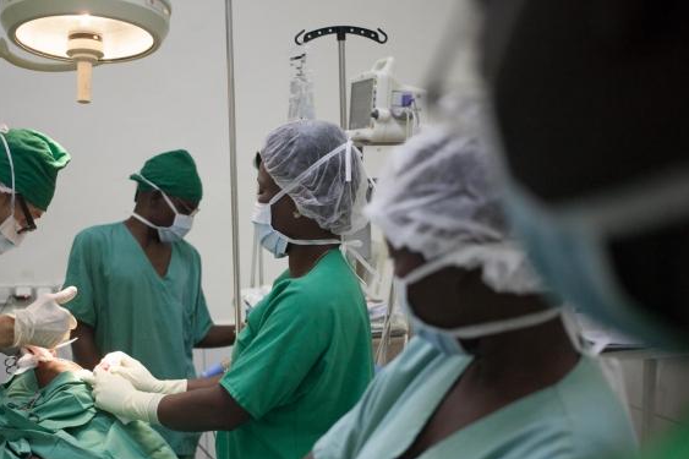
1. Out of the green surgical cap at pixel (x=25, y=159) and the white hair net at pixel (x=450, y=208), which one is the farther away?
The green surgical cap.
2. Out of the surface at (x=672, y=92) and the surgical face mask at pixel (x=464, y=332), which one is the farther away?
The surgical face mask at pixel (x=464, y=332).
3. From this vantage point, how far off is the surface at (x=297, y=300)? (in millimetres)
2074 mm.
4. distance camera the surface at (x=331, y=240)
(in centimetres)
229.0 cm.
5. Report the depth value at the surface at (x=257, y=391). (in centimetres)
207.2 cm.
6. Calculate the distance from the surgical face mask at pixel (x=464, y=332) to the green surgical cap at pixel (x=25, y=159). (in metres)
1.403 m.
